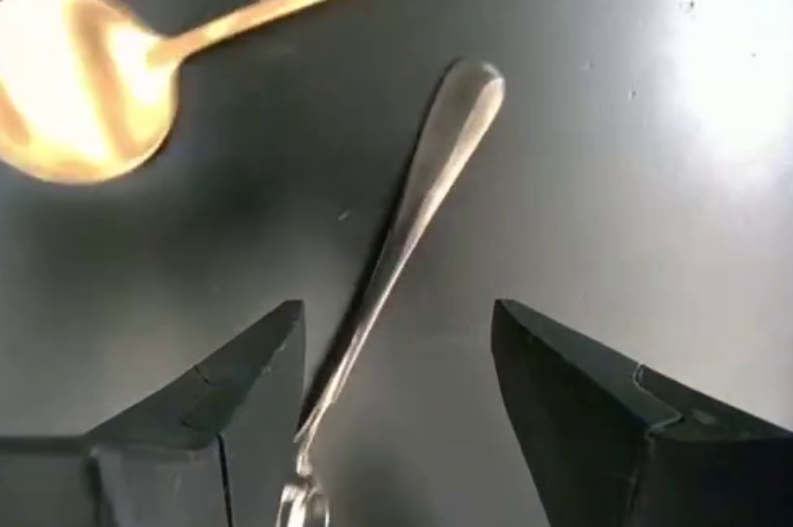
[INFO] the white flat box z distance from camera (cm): White flat box not visible.
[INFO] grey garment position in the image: Grey garment not found.
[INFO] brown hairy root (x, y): No brown hairy root visible.
